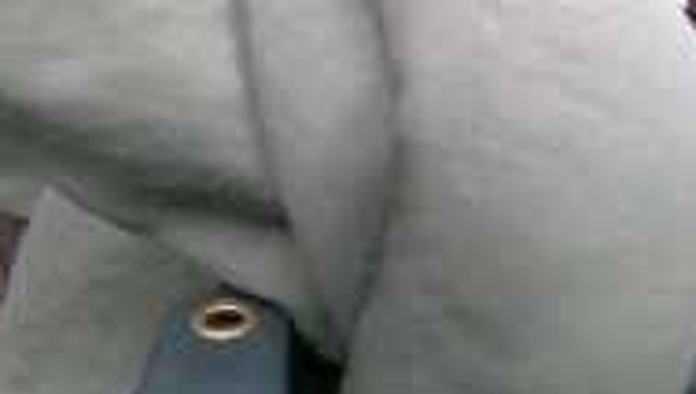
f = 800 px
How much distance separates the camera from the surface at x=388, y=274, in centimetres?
Looks like 6.9 cm.

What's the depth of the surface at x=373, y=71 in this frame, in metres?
Somewhere near 0.073 m.

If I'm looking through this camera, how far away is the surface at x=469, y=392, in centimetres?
About 6.7 cm from the camera.

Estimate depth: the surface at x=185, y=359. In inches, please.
That's 2.8 in.

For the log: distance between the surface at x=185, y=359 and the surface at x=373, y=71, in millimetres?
About 31 mm, straight-line.

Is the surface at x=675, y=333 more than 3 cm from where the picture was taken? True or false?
true

